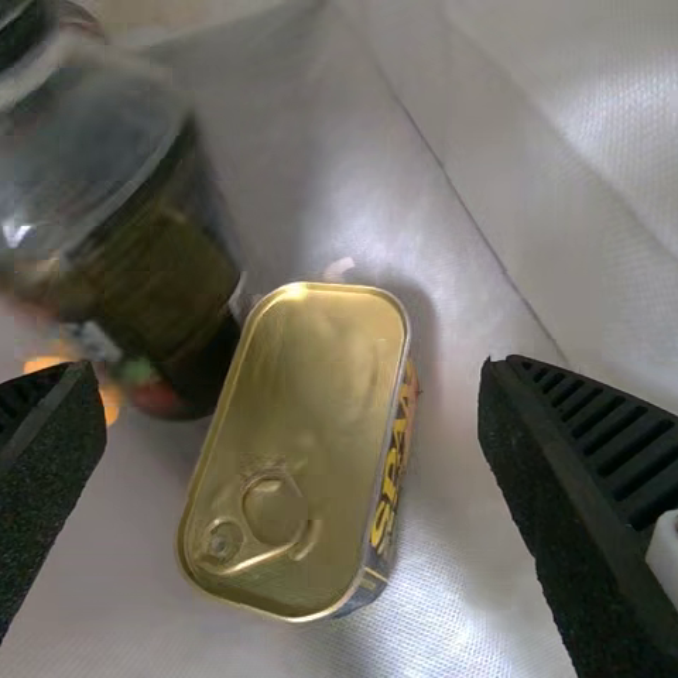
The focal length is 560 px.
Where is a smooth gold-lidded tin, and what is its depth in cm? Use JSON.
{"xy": [284, 536], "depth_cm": 15.3}
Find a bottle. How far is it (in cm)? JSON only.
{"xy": [43, 151], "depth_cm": 11.6}
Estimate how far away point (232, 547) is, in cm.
15.3
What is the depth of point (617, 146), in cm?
26.1
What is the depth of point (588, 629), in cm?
6.9
